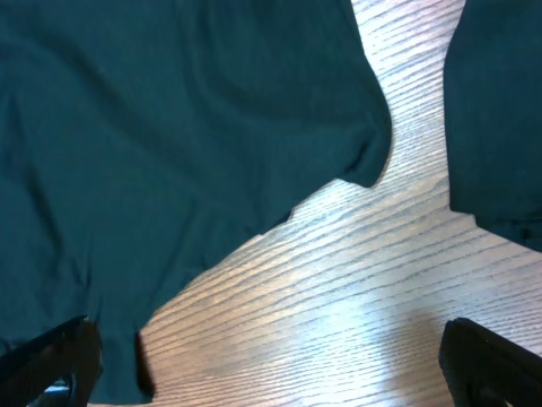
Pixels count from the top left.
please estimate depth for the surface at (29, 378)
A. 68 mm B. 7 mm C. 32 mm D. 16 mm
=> A
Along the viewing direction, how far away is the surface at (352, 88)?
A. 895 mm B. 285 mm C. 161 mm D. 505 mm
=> B
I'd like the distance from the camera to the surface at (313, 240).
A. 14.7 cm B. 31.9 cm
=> B
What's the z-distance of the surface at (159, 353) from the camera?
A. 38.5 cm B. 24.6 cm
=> A
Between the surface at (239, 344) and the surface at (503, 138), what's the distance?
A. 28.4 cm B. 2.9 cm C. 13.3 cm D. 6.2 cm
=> A
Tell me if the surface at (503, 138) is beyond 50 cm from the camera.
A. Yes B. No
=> B
